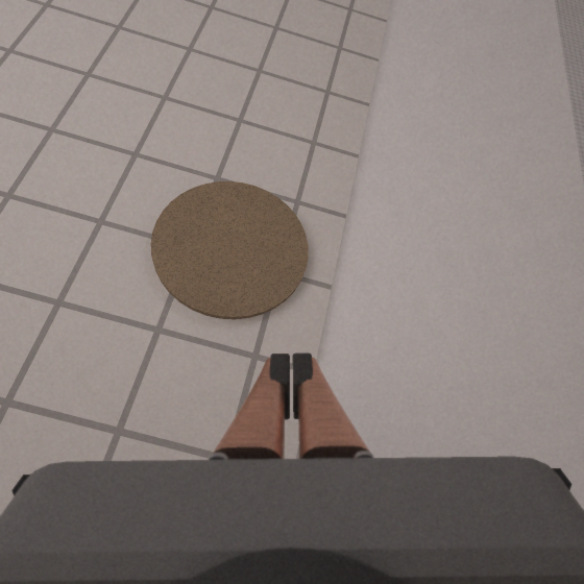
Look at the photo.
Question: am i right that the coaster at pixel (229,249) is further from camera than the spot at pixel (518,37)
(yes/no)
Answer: no

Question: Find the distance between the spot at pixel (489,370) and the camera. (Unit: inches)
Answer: It's about 10.7 inches away.

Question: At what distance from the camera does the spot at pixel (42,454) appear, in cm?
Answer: About 21.0 centimeters from the camera.

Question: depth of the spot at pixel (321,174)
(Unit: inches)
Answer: That's 12.3 inches.

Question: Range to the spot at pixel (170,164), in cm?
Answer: I'd estimate 29.3 centimeters.

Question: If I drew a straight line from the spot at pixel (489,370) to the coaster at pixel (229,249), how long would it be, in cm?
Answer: Straight line: 17.6 centimeters.

